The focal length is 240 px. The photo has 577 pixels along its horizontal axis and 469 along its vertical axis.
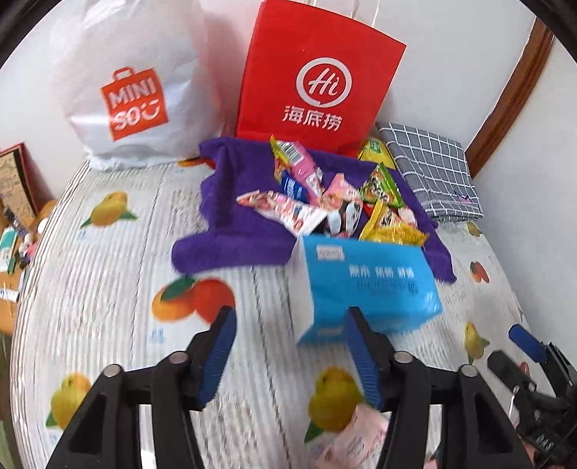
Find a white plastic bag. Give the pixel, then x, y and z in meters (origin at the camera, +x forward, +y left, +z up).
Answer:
(131, 79), at (0.201, 0.195, 0.199)

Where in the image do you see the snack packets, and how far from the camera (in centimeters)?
[332,202], 26.0 centimeters

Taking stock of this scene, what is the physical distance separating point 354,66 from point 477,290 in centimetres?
42.9

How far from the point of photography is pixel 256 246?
0.23 m

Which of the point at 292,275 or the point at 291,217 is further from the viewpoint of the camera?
the point at 291,217

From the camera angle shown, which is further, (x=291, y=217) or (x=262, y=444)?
(x=291, y=217)

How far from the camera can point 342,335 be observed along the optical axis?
7.76 inches

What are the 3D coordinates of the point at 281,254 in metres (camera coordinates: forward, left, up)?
(0.244, 0.007, -0.021)

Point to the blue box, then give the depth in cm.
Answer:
(367, 287), 19.4 cm

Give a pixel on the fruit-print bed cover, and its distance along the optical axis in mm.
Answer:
(101, 291), 182 mm

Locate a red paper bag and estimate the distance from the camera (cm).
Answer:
(318, 74), 28.9 cm

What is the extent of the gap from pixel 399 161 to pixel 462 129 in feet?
1.13

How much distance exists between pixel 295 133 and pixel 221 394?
36.9 centimetres

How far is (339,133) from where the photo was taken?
0.38 meters

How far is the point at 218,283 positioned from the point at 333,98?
310 mm

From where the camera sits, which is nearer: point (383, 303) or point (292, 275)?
point (383, 303)

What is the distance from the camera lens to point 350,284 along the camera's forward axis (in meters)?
0.19

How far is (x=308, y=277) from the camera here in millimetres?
191

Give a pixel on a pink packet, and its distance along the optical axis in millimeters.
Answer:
(356,443), 132 millimeters

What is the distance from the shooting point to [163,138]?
28.3 cm

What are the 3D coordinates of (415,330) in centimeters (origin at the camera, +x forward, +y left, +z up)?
(24.2, -15.5, -11.4)

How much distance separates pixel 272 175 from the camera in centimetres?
35.9

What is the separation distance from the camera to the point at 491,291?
33.2 centimetres
